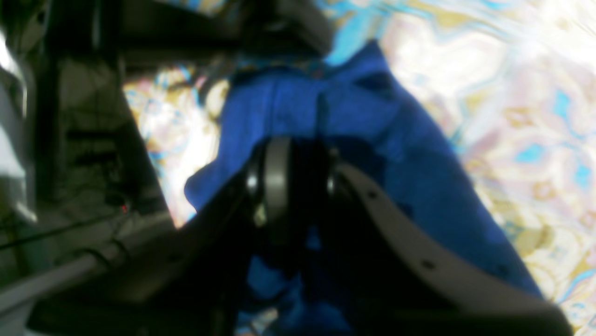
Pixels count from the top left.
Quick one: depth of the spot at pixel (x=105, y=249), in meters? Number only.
0.214
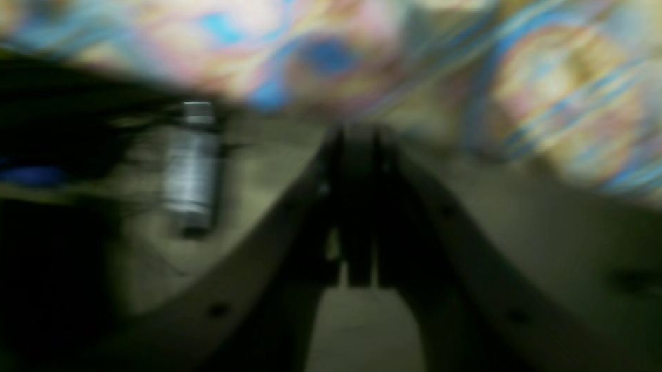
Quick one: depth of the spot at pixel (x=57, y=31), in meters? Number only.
0.152
